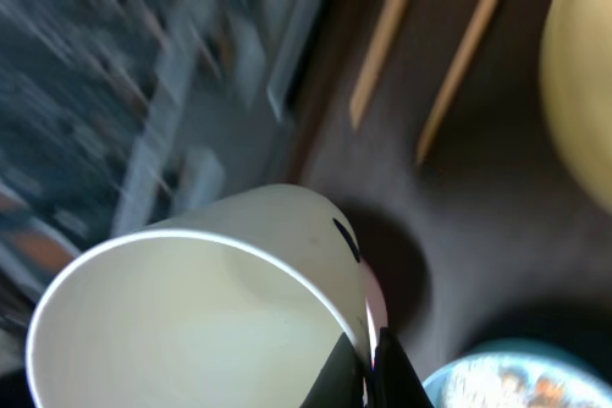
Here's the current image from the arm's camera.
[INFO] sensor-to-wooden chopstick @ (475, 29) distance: 21.6 cm
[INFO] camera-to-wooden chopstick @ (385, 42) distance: 23.9 cm
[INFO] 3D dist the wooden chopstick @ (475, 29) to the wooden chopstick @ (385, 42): 5.4 cm
